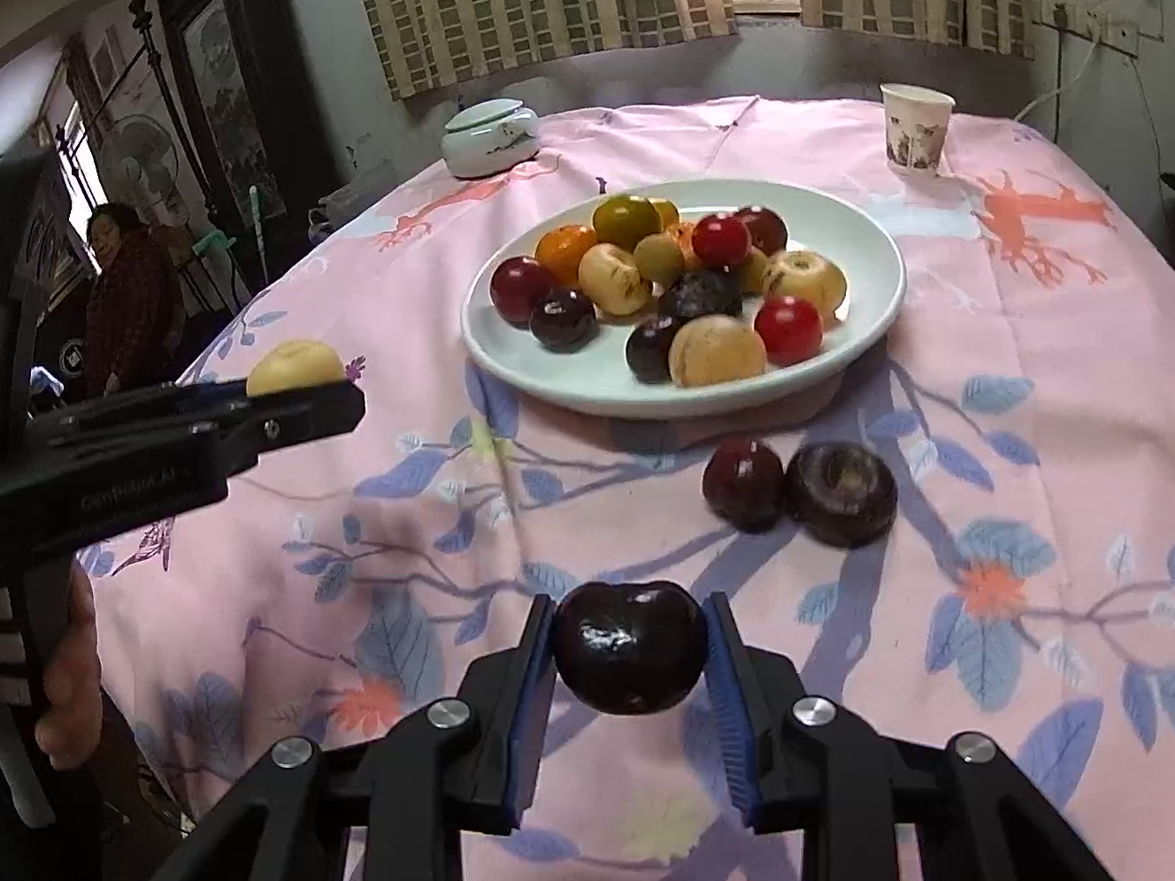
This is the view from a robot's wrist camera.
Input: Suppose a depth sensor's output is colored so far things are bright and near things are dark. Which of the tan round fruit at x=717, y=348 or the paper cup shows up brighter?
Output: the paper cup
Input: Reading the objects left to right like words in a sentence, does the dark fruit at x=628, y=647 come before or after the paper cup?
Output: before
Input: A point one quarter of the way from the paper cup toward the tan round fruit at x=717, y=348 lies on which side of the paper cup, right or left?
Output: left
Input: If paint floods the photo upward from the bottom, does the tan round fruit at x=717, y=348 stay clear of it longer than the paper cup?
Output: no
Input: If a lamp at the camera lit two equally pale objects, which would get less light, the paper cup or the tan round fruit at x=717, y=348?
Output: the paper cup
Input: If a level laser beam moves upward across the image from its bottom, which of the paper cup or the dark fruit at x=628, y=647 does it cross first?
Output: the dark fruit
